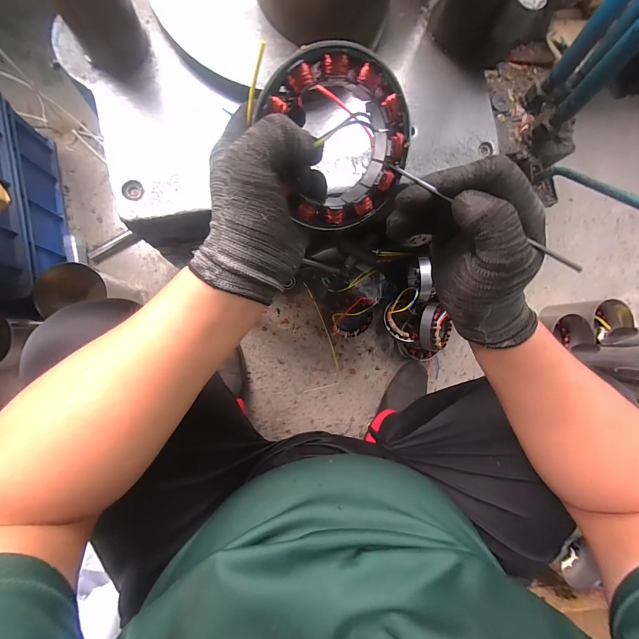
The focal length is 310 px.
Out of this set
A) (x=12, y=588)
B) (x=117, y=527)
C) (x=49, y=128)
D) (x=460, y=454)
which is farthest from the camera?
(x=49, y=128)

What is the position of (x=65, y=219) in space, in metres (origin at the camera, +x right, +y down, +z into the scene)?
(-0.581, -0.230, 0.700)

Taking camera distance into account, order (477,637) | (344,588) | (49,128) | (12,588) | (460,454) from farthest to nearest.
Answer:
(49,128) → (460,454) → (344,588) → (477,637) → (12,588)

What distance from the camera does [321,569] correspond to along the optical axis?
23.7 cm

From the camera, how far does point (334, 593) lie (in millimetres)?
231

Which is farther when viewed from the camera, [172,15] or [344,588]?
[172,15]

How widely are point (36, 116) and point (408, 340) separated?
100.5 cm

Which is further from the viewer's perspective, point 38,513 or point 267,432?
point 267,432

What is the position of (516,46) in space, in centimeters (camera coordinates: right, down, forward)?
(33.0, -45.7, 51.1)

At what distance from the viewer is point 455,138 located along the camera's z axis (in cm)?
38.0

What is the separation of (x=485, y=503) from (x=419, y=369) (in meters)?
0.41

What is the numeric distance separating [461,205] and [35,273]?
2.393ft

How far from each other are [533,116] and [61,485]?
727 mm

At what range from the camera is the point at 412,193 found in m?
0.23

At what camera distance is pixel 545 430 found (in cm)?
28.4

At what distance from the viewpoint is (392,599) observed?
0.23 m

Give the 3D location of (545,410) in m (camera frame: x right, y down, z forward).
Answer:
(0.204, 0.082, 0.277)

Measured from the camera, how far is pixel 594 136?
3.294 feet

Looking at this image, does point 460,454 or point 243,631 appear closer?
point 243,631

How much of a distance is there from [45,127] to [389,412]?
1.05 m

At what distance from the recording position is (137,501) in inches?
12.67

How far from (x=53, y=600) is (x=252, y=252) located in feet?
0.76

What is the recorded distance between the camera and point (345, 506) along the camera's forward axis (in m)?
0.27
